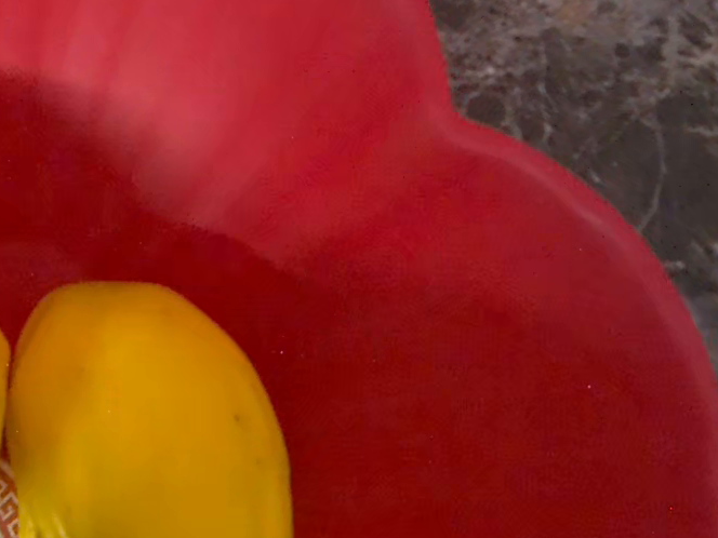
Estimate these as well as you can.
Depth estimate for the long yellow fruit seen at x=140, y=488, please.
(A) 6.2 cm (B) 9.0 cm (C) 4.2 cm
B
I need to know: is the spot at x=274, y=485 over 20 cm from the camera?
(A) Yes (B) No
B
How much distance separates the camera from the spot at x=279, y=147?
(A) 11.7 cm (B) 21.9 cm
A
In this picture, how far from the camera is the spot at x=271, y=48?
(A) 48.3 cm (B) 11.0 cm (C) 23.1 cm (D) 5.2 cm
B
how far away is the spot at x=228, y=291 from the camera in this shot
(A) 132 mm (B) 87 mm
A
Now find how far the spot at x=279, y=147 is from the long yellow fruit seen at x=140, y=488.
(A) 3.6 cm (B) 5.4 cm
B
